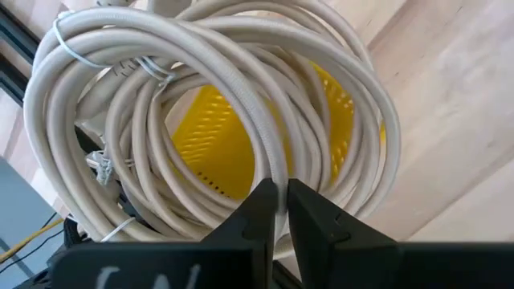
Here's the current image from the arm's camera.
Is the white coil at (271, 173) less than 2.2 cm from where the fingers end? yes
